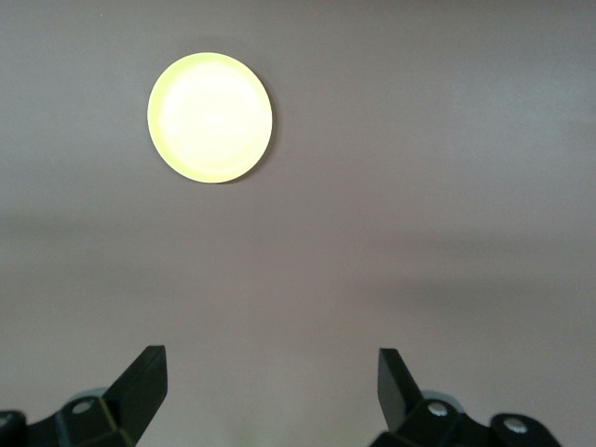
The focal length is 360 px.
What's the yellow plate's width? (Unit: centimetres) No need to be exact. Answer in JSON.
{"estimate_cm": 19}
